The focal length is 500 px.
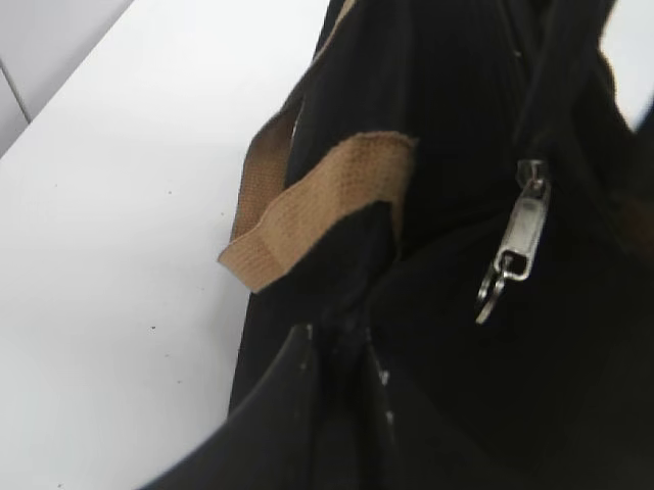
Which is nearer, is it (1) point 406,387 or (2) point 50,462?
(1) point 406,387

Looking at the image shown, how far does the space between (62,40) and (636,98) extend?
0.570 m

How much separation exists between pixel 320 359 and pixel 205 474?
0.133 ft

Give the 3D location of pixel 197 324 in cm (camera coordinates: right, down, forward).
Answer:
(-8.2, 6.1, 31.9)

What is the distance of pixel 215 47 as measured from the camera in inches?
20.41

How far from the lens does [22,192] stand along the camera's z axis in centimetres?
37.9

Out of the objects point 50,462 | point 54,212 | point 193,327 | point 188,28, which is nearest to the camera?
point 50,462

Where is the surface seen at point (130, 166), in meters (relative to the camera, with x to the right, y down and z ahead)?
(-0.157, -0.049, 0.404)

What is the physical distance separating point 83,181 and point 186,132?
0.092 meters

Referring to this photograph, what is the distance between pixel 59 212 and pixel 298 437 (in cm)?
35.4

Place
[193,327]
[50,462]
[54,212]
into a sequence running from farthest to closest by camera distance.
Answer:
[54,212]
[193,327]
[50,462]

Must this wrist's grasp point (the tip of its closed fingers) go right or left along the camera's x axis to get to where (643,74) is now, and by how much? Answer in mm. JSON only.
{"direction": "right", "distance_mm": 336}

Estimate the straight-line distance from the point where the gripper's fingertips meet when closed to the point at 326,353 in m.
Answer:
0.018

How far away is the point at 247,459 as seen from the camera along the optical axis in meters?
0.067

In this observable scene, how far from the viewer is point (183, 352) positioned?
305 mm

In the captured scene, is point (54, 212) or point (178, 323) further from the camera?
point (54, 212)

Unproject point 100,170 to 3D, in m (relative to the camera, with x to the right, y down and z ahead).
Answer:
(-0.178, -0.045, 0.399)

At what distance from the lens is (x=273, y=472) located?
6.4 centimetres

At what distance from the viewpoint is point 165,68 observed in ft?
1.609

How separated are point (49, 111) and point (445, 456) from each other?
0.471 m

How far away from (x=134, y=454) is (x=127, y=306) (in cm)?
9.3

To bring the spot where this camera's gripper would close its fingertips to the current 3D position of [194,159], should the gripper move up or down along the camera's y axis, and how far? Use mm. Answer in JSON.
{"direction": "up", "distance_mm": 88}

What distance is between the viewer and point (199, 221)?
372 millimetres

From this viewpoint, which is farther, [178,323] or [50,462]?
[178,323]

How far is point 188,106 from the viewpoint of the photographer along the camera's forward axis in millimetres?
456

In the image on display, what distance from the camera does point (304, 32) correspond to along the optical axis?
1.792ft

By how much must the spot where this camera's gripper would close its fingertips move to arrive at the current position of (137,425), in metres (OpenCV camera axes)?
(-0.106, 0.076, 0.156)
